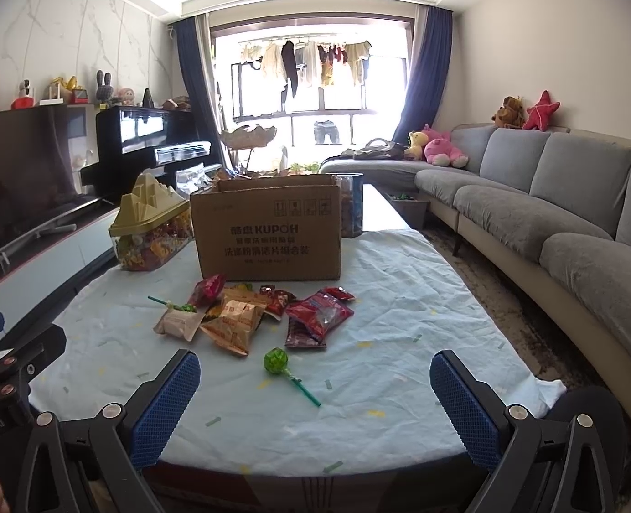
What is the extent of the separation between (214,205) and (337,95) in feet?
13.391

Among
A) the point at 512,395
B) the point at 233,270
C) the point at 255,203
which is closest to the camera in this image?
the point at 512,395

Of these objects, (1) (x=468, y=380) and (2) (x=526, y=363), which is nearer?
(1) (x=468, y=380)

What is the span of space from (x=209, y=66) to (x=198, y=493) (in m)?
3.323

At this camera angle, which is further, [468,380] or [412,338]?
[412,338]

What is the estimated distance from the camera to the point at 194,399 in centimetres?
22.9

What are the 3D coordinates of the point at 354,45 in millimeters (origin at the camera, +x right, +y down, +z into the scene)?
(496, -2705, 2837)

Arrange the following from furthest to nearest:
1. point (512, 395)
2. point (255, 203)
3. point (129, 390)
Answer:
point (255, 203) > point (129, 390) > point (512, 395)

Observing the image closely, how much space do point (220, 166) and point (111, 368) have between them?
270.6 cm

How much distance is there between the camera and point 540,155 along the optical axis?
4.099 feet

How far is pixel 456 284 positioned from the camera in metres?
0.414

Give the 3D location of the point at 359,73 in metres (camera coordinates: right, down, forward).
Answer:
(0.574, -2.388, 3.064)

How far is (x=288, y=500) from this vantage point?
16.7cm

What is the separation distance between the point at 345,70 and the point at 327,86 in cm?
33.3

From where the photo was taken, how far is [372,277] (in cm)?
45.0

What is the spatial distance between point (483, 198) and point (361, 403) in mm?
1175

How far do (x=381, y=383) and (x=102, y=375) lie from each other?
318 millimetres

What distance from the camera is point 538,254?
2.395 feet

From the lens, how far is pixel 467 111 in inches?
95.24

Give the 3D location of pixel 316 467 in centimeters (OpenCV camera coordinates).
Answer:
(0.1, 15.8, 16.8)

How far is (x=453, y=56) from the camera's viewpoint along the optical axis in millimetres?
2256

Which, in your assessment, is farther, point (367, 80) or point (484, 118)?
point (367, 80)

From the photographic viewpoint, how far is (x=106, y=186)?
1614mm
